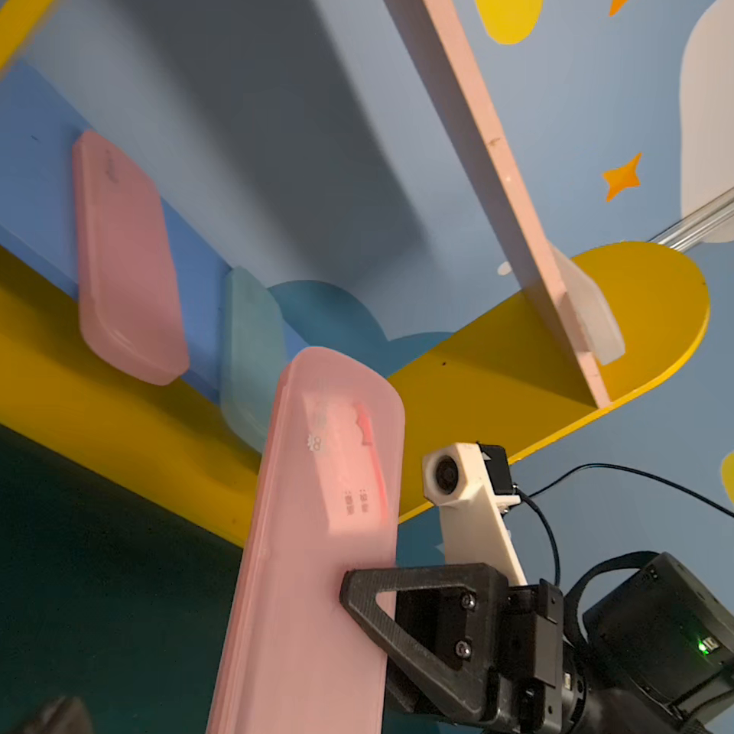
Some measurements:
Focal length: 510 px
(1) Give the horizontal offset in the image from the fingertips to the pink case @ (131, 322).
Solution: The horizontal offset in the image from the tool tip to the pink case @ (131, 322) is 5.3 inches left.
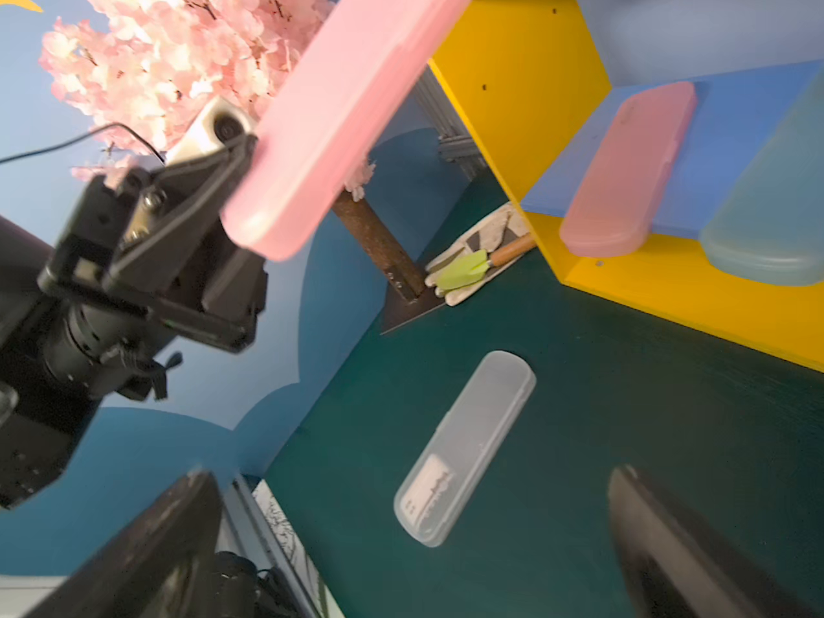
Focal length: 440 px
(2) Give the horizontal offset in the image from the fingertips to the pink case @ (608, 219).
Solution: The horizontal offset in the image from the tool tip to the pink case @ (608, 219) is 7.1 inches right.
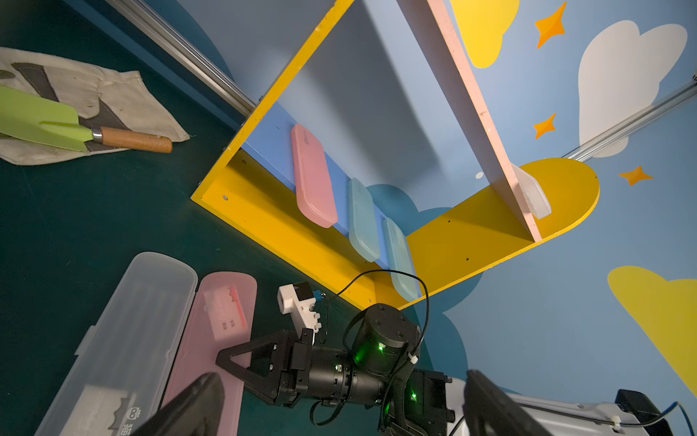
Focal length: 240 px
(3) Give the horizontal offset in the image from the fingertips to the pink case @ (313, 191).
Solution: The horizontal offset in the image from the tool tip to the pink case @ (313, 191) is 1.8 inches left.
